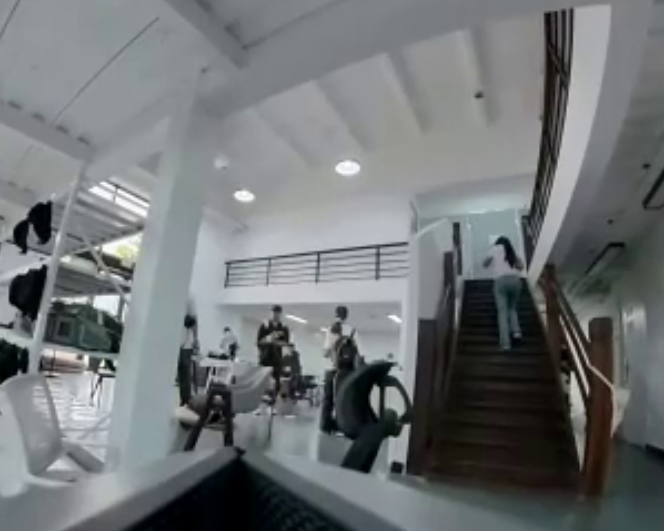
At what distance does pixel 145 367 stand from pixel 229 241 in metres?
4.78

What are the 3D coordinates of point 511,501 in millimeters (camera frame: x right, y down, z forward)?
(1312, 1551, 1955)

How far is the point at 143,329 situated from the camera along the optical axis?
1.42 m

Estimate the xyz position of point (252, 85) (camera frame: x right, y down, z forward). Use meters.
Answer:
(-0.426, -1.063, 1.799)

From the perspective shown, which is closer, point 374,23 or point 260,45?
point 374,23

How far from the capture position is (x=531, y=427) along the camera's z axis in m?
2.76

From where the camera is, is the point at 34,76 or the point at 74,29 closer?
the point at 74,29

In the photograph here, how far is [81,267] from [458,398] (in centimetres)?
355.1

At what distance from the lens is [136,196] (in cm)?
374.5

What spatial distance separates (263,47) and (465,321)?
4.28m

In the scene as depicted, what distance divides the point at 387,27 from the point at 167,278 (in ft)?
5.40

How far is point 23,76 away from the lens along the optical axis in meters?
1.62

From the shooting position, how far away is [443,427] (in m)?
3.03

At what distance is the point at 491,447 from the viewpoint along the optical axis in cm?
267.1

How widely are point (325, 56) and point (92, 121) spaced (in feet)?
6.75

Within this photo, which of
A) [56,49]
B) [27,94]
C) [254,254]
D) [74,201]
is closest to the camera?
[74,201]

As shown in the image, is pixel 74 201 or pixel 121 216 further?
pixel 121 216

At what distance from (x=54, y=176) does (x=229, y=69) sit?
2770 millimetres

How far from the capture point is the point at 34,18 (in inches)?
49.32

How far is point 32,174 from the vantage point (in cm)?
279.6

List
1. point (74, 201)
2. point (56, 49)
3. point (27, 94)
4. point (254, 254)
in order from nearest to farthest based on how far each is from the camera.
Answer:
point (74, 201)
point (56, 49)
point (27, 94)
point (254, 254)

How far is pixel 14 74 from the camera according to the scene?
5.158 ft

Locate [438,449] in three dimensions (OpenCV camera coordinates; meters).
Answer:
(1.014, 1.615, 2.799)
